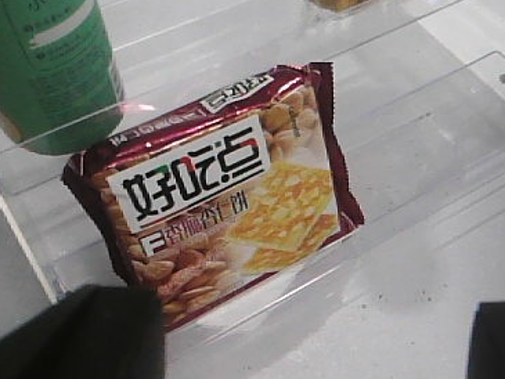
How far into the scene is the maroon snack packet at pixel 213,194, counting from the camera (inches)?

13.8

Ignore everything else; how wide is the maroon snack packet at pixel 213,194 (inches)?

5.3

